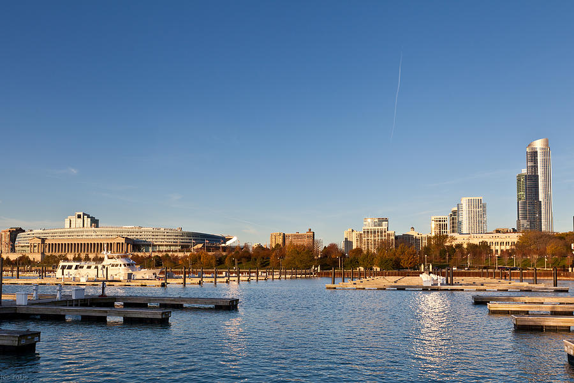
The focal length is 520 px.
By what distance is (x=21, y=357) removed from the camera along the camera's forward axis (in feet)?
98.7

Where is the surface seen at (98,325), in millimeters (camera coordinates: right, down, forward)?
(-15760, 11227, 43875)

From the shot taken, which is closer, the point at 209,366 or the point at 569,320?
the point at 209,366

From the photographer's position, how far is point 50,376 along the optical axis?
26531mm

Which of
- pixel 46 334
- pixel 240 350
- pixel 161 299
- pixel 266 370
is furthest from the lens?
pixel 161 299

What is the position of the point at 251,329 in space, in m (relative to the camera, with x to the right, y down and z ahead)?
(-2.81, 10.97, 41.69)

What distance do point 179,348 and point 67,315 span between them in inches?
853

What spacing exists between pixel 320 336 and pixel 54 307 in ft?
81.1

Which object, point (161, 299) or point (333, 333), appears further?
point (161, 299)

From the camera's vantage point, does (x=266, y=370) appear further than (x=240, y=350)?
No

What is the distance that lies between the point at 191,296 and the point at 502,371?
5372cm

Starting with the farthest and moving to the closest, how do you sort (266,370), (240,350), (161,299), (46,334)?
(161,299), (46,334), (240,350), (266,370)

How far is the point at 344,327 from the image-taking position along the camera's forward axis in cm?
4284

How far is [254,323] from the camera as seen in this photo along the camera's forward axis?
44.9m

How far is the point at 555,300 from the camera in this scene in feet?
196

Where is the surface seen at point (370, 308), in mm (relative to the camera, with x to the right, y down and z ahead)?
(8908, 12526, 56156)

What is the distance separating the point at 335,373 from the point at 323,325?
16.1 meters

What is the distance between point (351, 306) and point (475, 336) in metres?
20.8

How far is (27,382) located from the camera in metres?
25.6

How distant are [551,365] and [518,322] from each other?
39.8ft

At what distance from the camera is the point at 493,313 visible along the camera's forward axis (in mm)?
52281

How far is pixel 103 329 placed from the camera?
41750 millimetres

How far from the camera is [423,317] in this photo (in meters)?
49.1
